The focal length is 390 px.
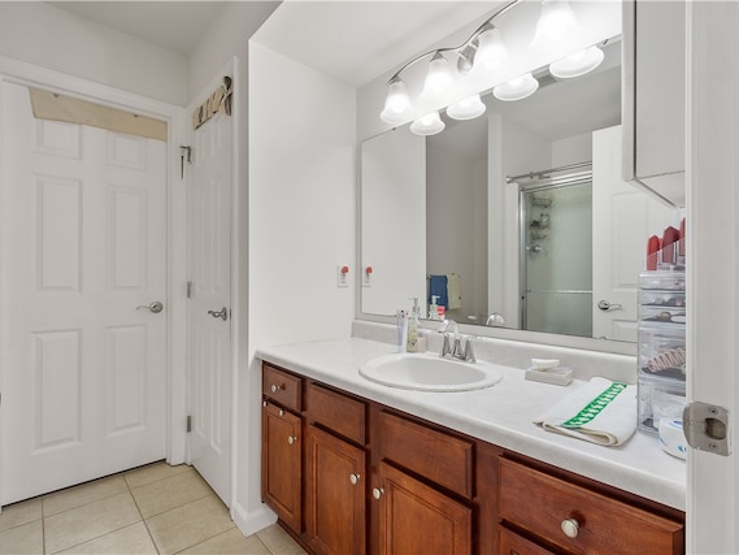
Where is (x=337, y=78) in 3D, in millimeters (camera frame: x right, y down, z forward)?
(-164, -1025, 2026)

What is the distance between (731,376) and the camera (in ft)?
1.37

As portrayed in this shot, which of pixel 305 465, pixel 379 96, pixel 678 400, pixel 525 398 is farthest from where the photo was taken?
pixel 379 96

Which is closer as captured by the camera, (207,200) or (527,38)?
(527,38)

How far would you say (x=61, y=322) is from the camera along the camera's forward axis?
208cm

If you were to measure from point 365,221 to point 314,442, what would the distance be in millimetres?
1112

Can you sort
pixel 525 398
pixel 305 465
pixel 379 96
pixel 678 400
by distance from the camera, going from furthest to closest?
pixel 379 96
pixel 305 465
pixel 525 398
pixel 678 400

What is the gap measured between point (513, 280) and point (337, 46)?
1.29 metres

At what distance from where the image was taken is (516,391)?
109 centimetres

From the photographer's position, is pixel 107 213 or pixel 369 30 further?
pixel 107 213

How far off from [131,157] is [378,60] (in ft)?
4.89

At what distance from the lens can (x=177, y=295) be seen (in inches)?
93.5

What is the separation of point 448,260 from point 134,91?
6.60 feet

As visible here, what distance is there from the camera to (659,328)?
0.78 m

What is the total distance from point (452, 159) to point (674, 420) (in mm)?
1284

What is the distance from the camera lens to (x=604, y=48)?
1.20 metres

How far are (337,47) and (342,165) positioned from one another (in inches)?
21.2

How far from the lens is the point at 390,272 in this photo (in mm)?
1983

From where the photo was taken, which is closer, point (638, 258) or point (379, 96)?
point (638, 258)

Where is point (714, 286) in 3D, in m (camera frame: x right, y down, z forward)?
(0.39, 0.01, 0.43)

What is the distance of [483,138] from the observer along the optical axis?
1.58 meters

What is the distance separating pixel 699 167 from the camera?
0.44 metres

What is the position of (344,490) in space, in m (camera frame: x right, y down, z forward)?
(-0.08, 0.70, 1.28)
